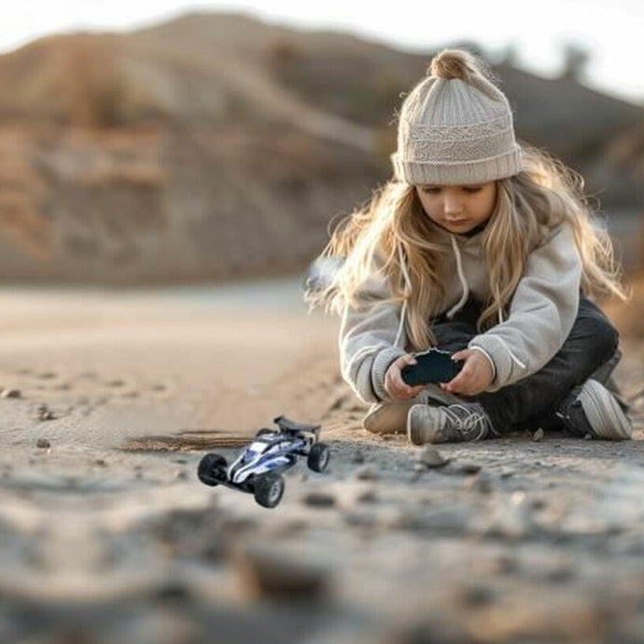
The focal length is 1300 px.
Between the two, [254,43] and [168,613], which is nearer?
[168,613]

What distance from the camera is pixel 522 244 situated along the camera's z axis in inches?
148

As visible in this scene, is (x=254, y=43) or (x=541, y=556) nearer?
(x=541, y=556)

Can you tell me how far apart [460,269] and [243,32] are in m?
31.9

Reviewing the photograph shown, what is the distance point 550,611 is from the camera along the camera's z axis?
70.4 inches

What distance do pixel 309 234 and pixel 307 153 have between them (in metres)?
2.37

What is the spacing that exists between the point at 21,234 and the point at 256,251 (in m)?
3.93

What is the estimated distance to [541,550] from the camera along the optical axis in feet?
6.93

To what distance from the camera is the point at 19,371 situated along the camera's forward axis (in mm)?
5457

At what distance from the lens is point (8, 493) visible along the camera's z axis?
249 cm

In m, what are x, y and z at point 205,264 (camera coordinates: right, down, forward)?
(-1.57, -0.78, 17.67)

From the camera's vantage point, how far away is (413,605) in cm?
180

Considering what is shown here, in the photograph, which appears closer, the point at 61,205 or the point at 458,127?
the point at 458,127

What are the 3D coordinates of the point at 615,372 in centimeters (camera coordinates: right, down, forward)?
(135, 23, 593)

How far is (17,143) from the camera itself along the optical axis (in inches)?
687

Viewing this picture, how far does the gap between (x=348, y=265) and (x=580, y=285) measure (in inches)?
28.2

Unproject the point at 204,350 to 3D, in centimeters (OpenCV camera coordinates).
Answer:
(-61, 15, 680)

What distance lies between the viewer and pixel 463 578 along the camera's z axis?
76.3 inches

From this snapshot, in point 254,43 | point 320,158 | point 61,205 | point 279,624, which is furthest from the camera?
point 254,43

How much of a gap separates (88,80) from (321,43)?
13.5 meters

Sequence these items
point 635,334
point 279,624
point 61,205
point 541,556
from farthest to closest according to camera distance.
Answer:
point 61,205, point 635,334, point 541,556, point 279,624

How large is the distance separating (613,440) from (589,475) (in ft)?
2.87

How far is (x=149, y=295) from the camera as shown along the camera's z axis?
13.2 metres
